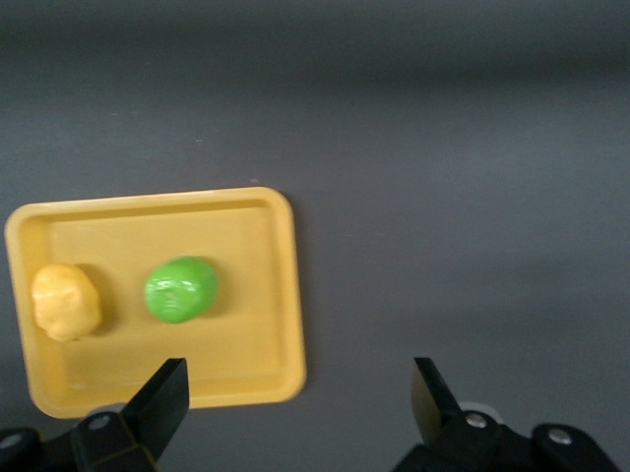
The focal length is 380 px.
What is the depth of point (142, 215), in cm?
45.4
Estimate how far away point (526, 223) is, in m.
0.475
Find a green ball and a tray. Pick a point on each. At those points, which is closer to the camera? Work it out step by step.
Green ball: at (182, 287), depth: about 40.9 cm
Tray: at (241, 348), depth: about 47.4 cm
Comparison: 40.9 < 47.4
Answer: green ball
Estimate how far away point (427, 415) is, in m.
0.126
